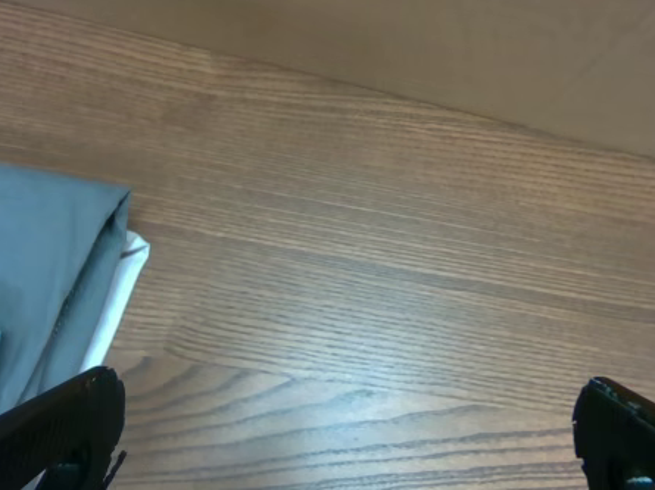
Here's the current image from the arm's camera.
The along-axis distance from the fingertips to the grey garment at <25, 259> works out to 5.3 inches.
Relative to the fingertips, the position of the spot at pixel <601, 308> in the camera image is higher.
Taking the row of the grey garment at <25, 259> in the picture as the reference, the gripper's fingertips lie below it.
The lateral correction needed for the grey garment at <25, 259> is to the left.
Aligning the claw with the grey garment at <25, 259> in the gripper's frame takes 6.5 inches to the left and 1.9 inches down.
